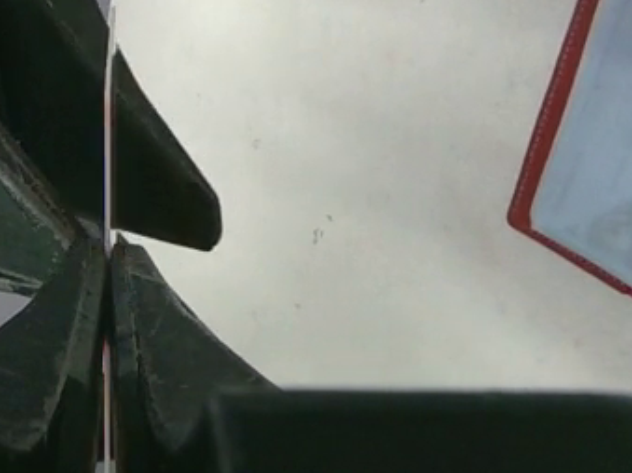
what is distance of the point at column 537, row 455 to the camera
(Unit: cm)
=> 3.6 cm.
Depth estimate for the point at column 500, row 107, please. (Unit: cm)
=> 35.6 cm.
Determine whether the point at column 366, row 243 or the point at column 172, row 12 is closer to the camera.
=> The point at column 366, row 243.
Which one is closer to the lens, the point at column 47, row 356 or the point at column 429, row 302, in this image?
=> The point at column 47, row 356.
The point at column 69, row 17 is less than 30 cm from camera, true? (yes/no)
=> Yes.
